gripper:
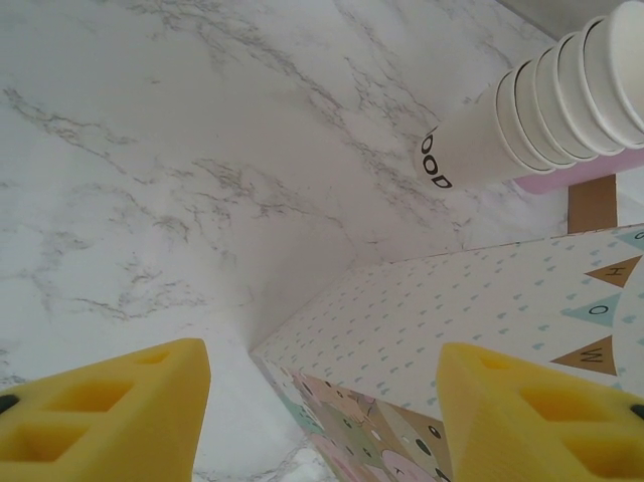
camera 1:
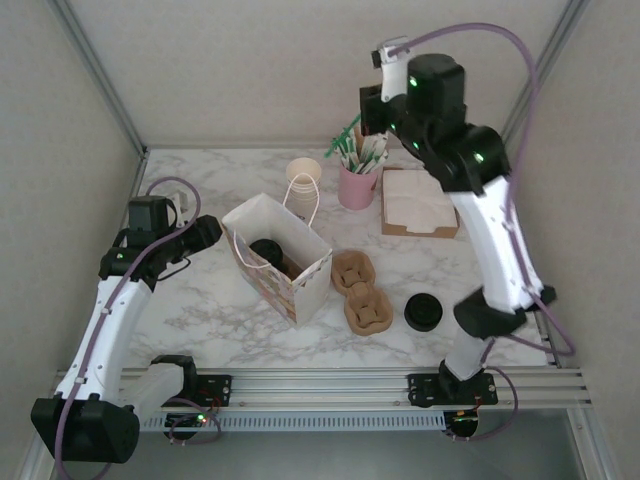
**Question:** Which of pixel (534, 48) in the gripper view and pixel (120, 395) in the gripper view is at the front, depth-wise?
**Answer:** pixel (120, 395) in the gripper view

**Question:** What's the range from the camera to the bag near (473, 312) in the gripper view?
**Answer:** 6.4 inches

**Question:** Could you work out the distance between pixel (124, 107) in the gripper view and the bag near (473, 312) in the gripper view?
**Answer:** 10.5 inches

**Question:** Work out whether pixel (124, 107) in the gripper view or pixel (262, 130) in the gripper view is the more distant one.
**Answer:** pixel (262, 130) in the gripper view

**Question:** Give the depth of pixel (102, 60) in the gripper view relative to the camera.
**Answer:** 10.9 inches

